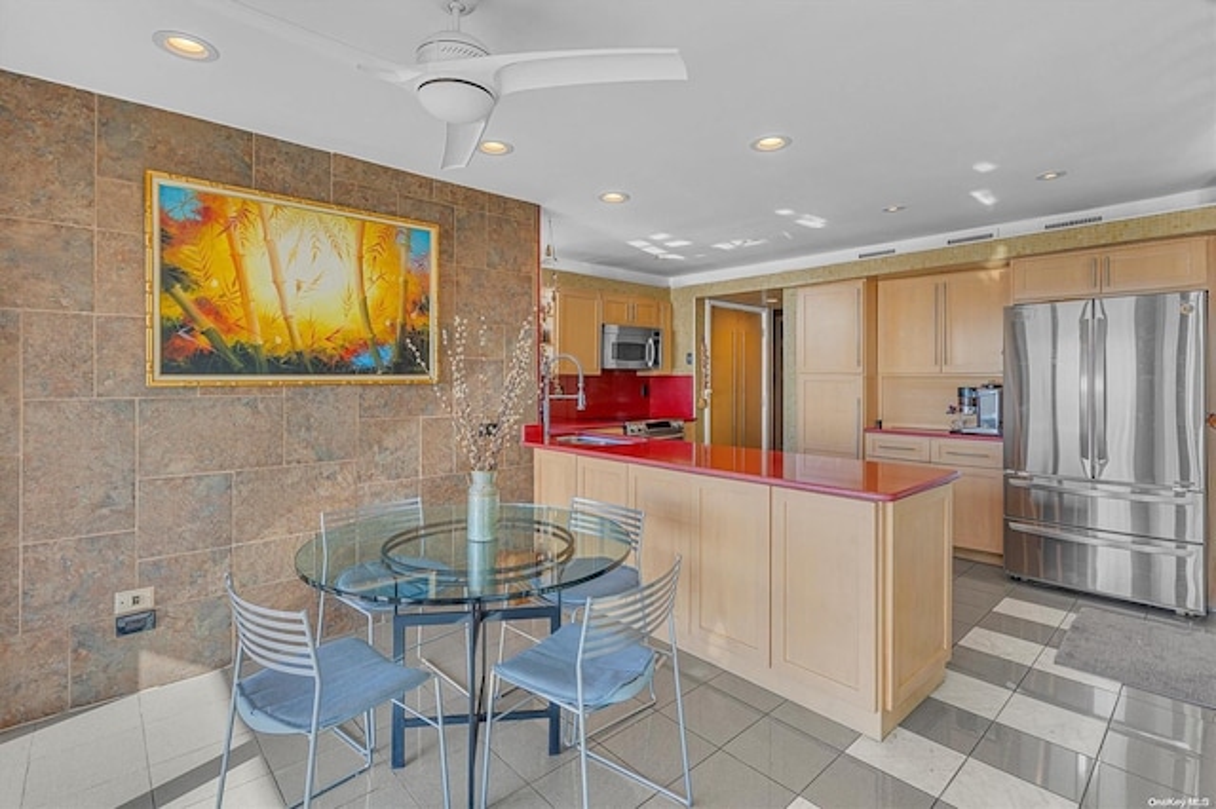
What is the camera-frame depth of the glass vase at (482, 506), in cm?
223.0
